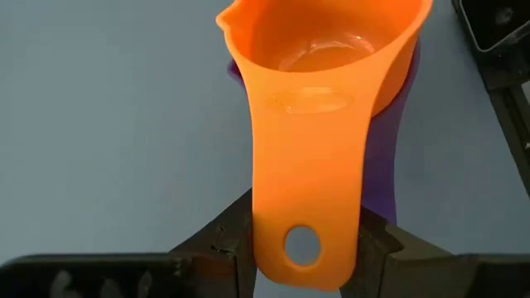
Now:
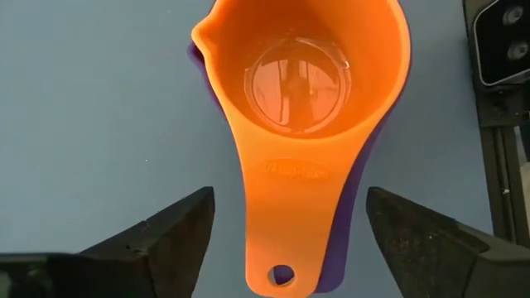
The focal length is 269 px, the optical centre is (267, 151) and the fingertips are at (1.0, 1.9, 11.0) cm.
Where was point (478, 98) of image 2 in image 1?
[480, 66]
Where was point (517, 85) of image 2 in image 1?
[512, 46]
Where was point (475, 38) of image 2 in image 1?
[464, 13]
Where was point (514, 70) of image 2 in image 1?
[506, 32]
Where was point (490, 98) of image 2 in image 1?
[491, 63]
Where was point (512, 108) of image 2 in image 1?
[514, 68]
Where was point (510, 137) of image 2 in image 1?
[520, 96]
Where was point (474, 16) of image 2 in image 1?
out of view
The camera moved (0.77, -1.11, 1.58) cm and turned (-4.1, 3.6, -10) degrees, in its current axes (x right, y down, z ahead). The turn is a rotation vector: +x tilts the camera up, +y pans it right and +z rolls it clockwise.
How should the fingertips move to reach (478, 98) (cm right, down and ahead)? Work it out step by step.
In image 1: (480, 66)
Lens distortion: small
Without the rotation = (480, 66) rotated by (4.1, -3.6, 10) degrees = (470, 85)
Disparity in y = 85 - 98 = -13 px
Pixels from centre = 85 - 151 = -66 px
Depth = (focal length × move down - pixels from centre × move ahead) / disparity = (269 × (-1.11) - (-66) × 1.58) / (-13) = (-298.59 - (-104.28)) / (-13) = -194.31 / (-13) = 14.9 cm
Right of the camera = (x - centre x) × depth / focal length = (478 - 267) × 14.9 / 269 = 11.7 cm
Down from the camera = (y - centre y) × depth / focal length = (98 - 151) × 14.9 / 269 = -2.9 cm
Offset = (right, down, depth) - fingertips = (11.7, -2.9, 14.9) - (1.0, 1.9, 11.0) = (10.7, -4.8, 3.9) cm
If I closed now, would that point be between the fingertips? no
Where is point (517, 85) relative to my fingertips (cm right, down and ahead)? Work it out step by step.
In image 1: (512, 46)
Lens distortion: small
Without the rotation = (512, 46) rotated by (4.1, -3.6, 10) degrees = (503, 72)
Disparity in x = 503 - 517 = -14 px
Pixels from centre = 503 - 267 = 236 px
Depth = (focal length × move right - pixels from centre × move ahead) / disparity = (269 × 0.77 - 236 × 1.58) / (-14) = (207.13 - 372.88) / (-14) = -165.75 / (-14) = 11.8 cm
Right of the camera ≈ 11.1 cm
Down from the camera ≈ -3.0 cm
Offset = (right, down, depth) - fingertips = (11.1, -3.0, 11.8) - (1.0, 1.9, 11.0) = (10.1, -4.9, 0.8) cm
If I closed now, would that point be between the fingertips? no
